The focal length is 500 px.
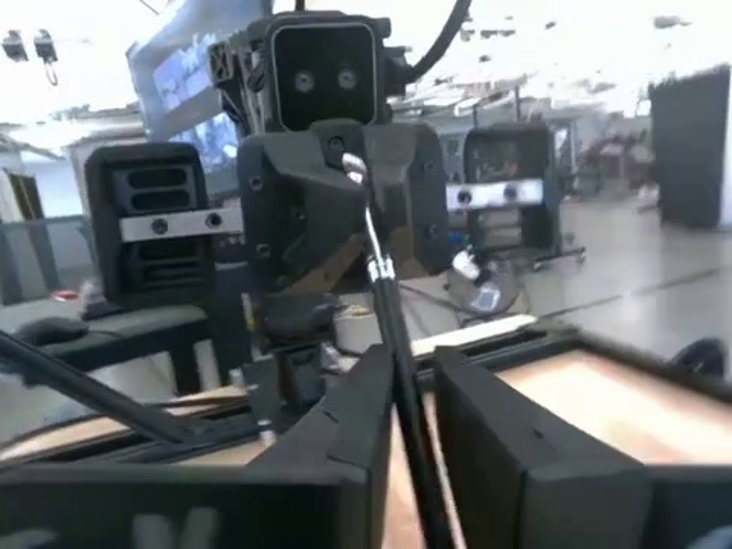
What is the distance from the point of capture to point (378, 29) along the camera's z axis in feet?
0.697

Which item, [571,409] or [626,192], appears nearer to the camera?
[571,409]

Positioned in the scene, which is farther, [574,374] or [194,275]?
[574,374]

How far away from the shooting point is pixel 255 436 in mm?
525

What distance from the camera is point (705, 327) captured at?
2.800 meters

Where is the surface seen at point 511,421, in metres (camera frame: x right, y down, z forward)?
(0.021, 0.021, 0.070)

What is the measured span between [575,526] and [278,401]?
539mm

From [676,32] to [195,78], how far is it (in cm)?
475.8

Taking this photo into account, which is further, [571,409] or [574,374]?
[574,374]

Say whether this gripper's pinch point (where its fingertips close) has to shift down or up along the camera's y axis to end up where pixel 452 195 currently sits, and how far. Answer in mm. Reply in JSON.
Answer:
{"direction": "up", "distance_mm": 51}

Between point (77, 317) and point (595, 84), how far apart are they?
499.1cm

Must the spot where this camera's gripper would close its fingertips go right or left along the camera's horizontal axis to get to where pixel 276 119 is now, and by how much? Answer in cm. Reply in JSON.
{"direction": "left", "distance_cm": 4.8}

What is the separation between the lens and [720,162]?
4401 millimetres

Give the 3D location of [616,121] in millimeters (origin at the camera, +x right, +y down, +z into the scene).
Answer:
(2409, -1472, 4752)

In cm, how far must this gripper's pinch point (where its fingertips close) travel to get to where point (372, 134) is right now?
10.5

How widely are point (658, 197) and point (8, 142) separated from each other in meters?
5.991

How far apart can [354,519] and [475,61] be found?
17.598ft

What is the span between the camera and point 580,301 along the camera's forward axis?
3.529 meters

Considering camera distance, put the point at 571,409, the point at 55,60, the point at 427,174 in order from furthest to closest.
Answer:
the point at 55,60
the point at 571,409
the point at 427,174

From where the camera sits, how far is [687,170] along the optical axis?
4.583 m

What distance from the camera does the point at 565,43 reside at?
4643 millimetres

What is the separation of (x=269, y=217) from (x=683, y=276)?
4.319 m

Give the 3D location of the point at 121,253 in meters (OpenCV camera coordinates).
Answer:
(-0.098, -0.008, 0.198)

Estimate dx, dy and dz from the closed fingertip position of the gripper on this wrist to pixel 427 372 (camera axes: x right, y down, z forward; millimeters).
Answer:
(65, 101, 499)

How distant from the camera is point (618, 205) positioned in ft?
16.154

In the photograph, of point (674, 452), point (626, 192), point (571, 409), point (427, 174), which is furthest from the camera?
point (626, 192)

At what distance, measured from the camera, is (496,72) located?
5034 mm
